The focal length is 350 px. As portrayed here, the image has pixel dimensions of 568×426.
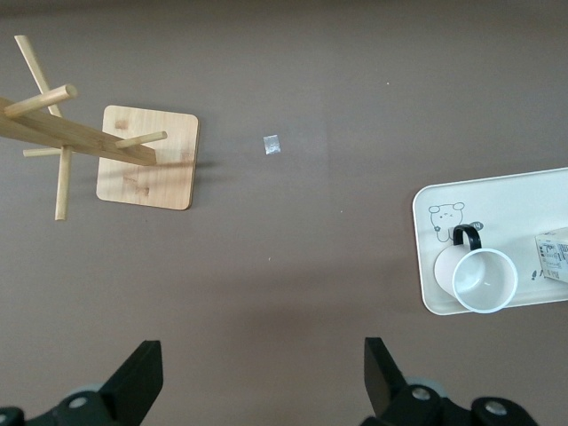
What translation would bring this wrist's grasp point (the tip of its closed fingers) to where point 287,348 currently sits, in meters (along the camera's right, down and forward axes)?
(0.012, 0.165, 0.427)

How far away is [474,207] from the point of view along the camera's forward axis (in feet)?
1.868

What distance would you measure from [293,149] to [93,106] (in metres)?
0.348

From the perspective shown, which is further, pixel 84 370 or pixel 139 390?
pixel 84 370

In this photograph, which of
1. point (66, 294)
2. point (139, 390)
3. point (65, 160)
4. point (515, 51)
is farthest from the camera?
point (66, 294)

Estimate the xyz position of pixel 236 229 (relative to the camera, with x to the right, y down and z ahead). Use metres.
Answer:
(-0.085, 0.021, 0.585)

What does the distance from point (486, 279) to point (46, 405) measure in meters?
0.796

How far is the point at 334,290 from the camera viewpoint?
0.584 m

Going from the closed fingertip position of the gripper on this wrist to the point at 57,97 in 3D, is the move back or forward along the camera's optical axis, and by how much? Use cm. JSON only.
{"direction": "forward", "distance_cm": 8.5}

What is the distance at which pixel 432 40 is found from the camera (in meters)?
0.558

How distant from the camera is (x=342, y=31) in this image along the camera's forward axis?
1.844 feet

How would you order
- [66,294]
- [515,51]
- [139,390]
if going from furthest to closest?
[66,294] → [515,51] → [139,390]

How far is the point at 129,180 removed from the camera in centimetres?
58.1

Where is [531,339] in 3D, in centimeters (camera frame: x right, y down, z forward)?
(41.5, 20.8, 57.9)

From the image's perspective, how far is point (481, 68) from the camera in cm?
55.8

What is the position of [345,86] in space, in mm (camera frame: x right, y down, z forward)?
(97, -215, 567)

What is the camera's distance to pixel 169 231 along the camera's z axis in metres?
0.588

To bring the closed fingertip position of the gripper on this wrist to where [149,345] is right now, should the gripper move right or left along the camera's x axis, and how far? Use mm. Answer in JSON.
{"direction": "left", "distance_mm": 46}

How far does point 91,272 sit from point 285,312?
34.4 centimetres

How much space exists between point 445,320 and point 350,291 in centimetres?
17.1

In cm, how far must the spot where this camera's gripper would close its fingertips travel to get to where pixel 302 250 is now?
42.0

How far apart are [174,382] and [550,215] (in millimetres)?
703

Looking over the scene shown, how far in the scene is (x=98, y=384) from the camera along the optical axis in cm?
60.6

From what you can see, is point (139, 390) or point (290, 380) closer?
point (139, 390)

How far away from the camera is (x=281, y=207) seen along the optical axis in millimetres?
580

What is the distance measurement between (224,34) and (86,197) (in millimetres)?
363

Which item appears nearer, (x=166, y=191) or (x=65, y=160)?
(x=65, y=160)
